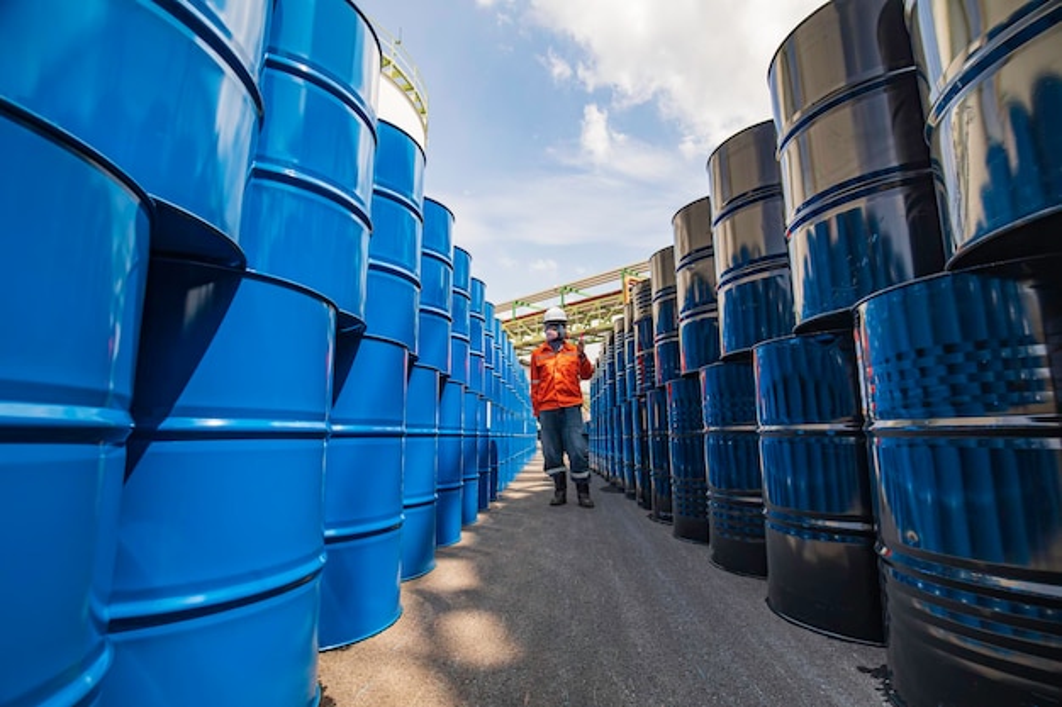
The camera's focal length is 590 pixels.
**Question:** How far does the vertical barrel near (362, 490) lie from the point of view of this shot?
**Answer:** 184.8cm.

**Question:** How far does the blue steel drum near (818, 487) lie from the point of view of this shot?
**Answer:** 186.1cm.

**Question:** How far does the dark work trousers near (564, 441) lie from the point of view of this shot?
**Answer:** 430.9cm.

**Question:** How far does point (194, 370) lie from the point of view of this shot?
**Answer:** 132.9cm.

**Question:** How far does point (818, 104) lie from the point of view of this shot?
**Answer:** 182.7cm.

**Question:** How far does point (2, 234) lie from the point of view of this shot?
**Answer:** 95.3cm.

